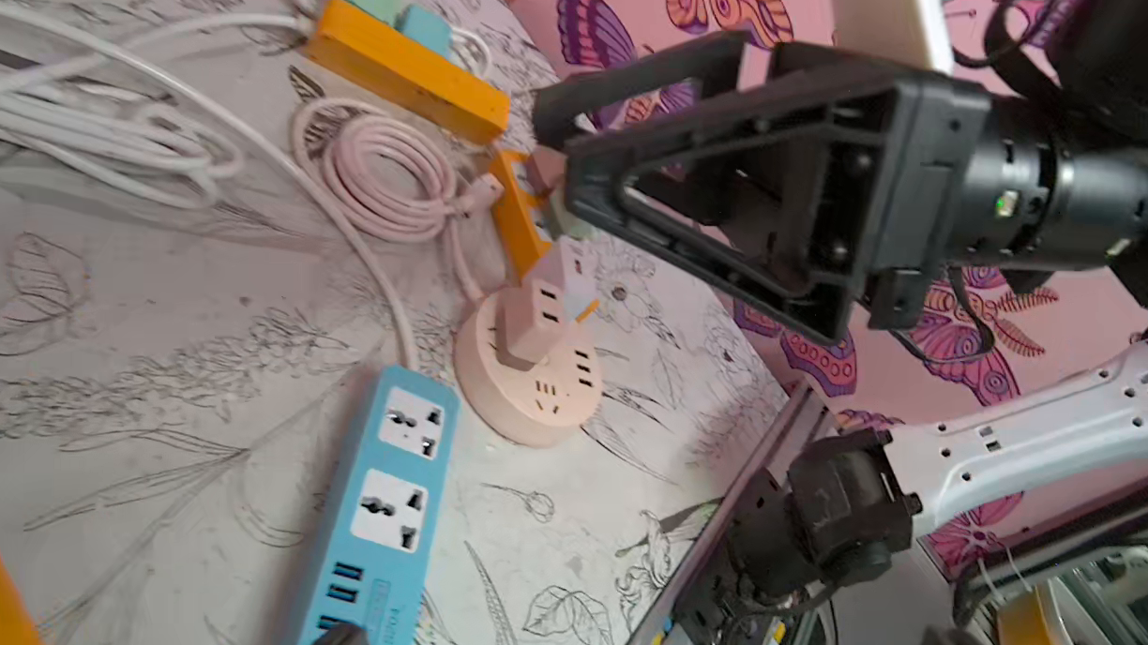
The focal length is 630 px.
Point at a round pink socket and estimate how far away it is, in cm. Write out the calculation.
Position in the image: (529, 397)
Endpoints: (455, 342), (598, 405)
Size in the image = sqrt((598 - 455)**2 + (405 - 342)**2) = 156 px
Real size ~ 10.7 cm
Distance = focal length * real size / size in the image = 630 * 10.7 / 156 = 43.2 cm
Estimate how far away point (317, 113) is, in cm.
45.8
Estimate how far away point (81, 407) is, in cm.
27.3
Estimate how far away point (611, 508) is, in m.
0.449
